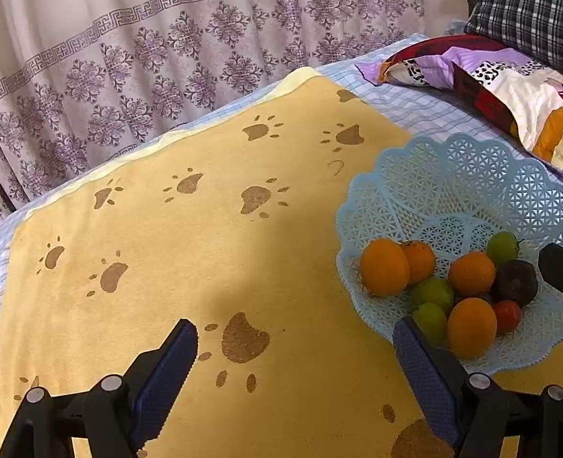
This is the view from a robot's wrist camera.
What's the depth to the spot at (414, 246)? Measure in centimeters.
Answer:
I'd estimate 21.5 centimeters.
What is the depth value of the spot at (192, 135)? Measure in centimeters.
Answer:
It's roughly 47.6 centimeters from the lens.
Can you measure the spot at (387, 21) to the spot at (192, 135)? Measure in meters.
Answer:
~0.910 meters
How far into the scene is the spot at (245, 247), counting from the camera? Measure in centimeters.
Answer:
That's 28.9 centimeters.
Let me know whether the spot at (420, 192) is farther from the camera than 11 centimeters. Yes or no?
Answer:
yes
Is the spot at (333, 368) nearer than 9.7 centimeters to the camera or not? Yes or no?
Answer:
no
